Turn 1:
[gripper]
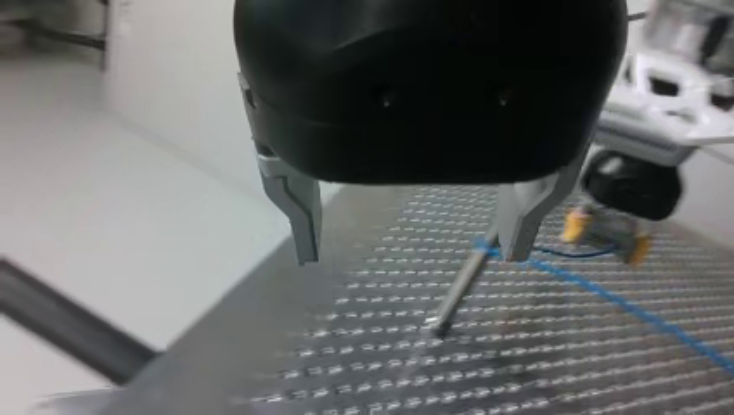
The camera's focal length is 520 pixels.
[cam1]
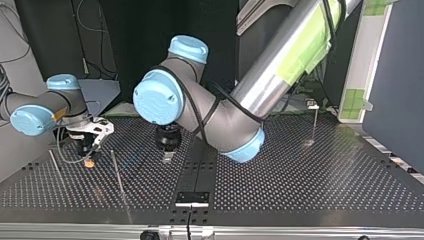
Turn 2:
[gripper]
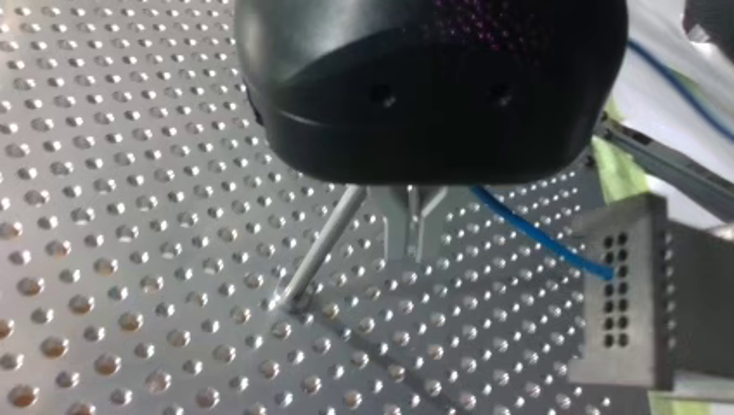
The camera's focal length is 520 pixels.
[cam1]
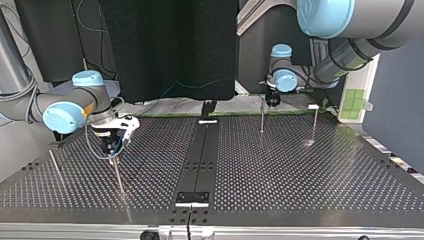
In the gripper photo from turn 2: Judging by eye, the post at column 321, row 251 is 22 cm from the camera.
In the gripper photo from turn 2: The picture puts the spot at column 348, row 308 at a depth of 27 cm.
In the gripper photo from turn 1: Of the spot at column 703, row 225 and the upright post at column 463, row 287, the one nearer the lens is the upright post at column 463, row 287.
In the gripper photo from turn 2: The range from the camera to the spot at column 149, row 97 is 30 cm.
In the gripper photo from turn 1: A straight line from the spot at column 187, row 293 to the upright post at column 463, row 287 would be 97 cm long.
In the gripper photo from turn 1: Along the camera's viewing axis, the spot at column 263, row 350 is 31 cm out.
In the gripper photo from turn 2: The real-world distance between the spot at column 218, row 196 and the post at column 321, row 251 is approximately 8 cm.
